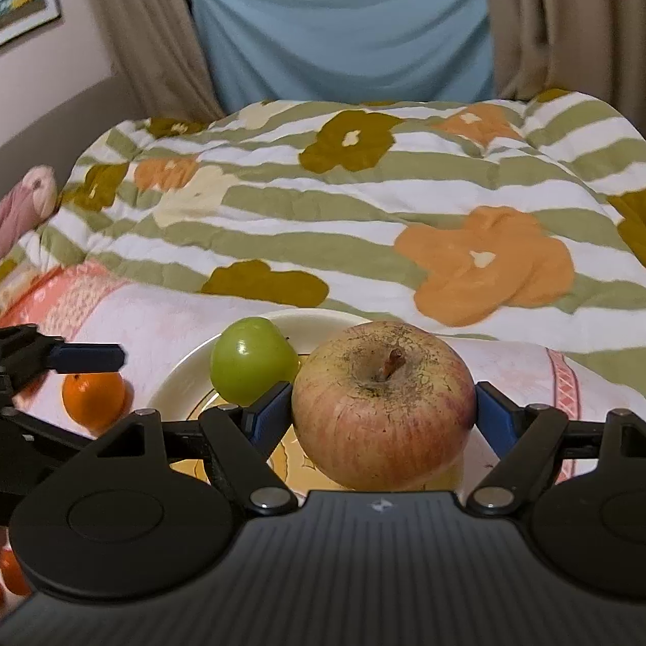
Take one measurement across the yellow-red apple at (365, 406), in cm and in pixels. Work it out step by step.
Real span: about 6.1 cm
Opposite edges: (292, 406), (476, 406)
Span in the image = 476 - 292 = 184 px
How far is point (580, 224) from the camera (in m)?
0.549
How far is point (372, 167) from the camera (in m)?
0.743
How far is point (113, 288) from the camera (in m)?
0.365
